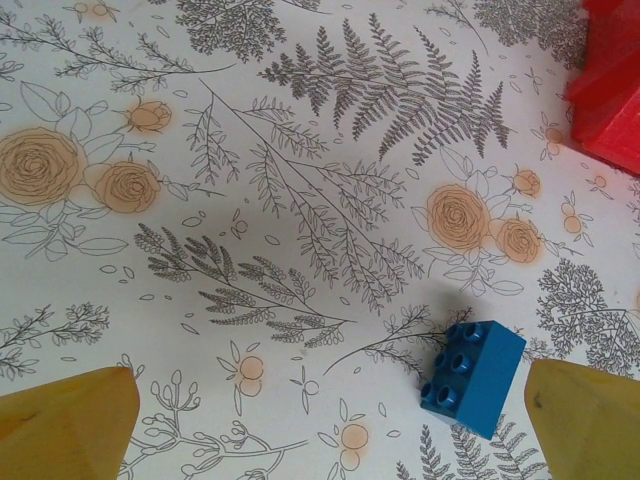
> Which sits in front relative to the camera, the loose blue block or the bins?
Going with the loose blue block.
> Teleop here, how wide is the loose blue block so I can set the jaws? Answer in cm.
About 3.6 centimetres across.
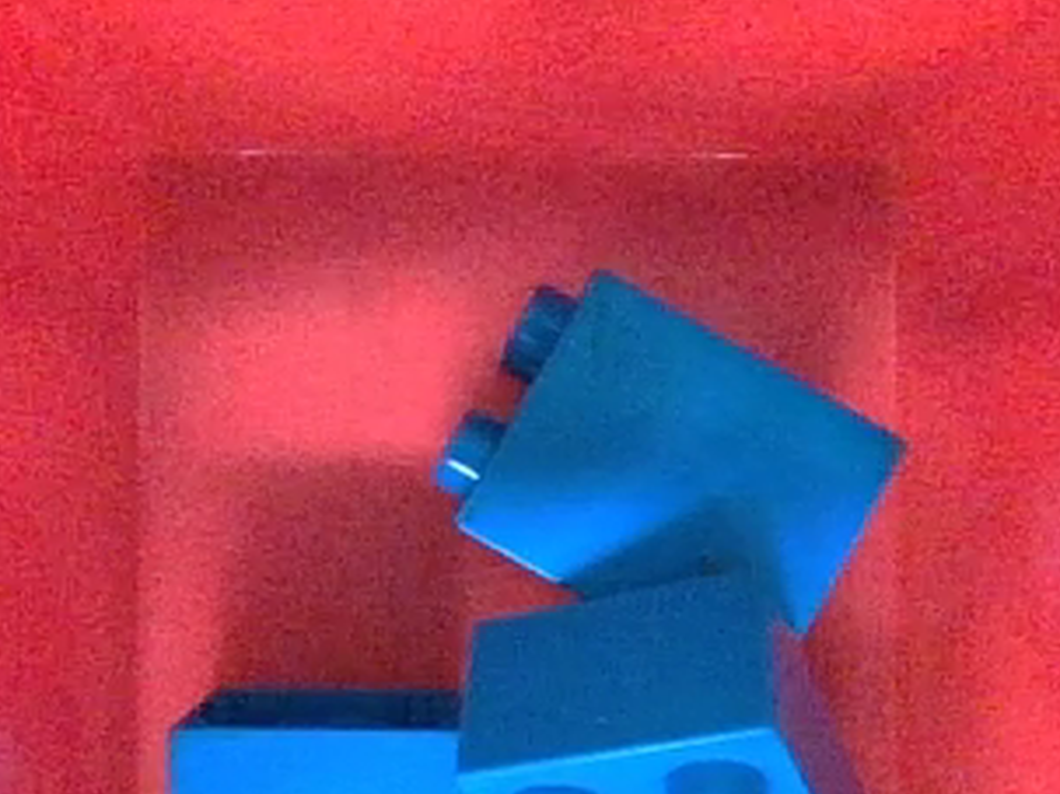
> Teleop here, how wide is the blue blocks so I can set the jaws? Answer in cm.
About 3.9 centimetres across.
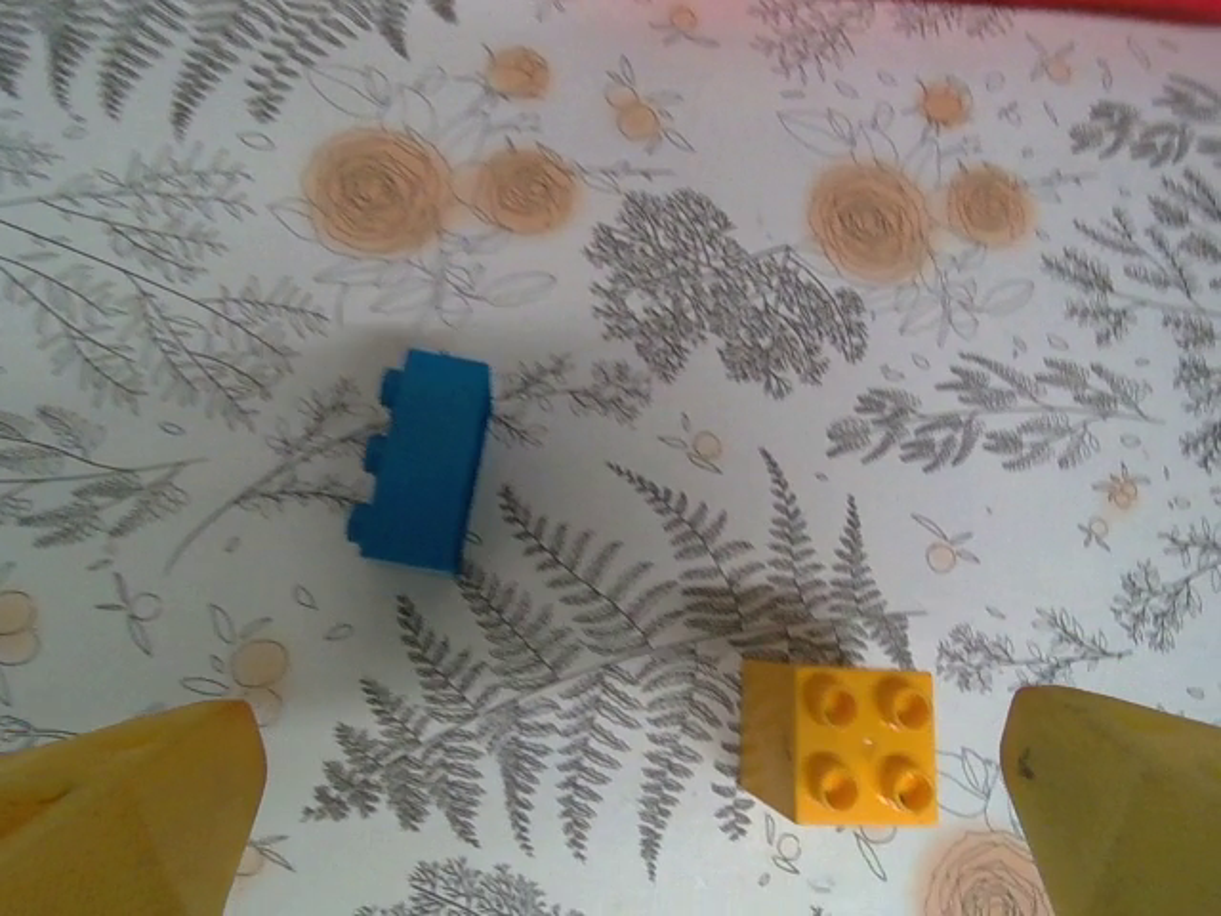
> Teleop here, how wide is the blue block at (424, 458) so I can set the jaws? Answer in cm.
About 2.5 centimetres across.
